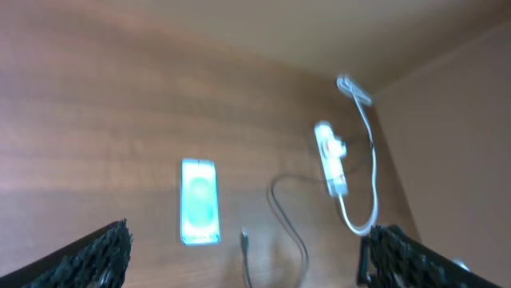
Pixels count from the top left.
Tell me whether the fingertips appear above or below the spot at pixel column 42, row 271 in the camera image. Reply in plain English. The fingertips appear above the spot at pixel column 42, row 271 in the camera image.
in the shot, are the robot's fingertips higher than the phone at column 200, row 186 No.
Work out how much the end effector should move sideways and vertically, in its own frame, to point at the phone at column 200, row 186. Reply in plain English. The sideways and vertical offset from the gripper's axis to the phone at column 200, row 186 is 0.105 metres to the left and 0.213 metres down.
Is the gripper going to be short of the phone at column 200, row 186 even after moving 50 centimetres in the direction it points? no
